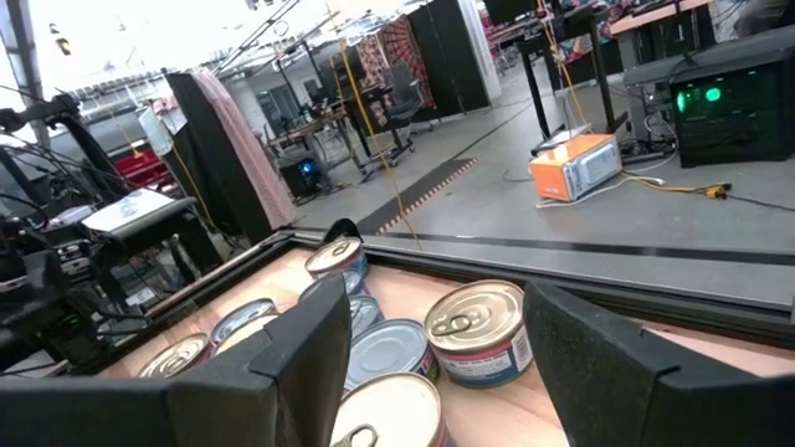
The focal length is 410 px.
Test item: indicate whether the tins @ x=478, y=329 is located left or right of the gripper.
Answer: right
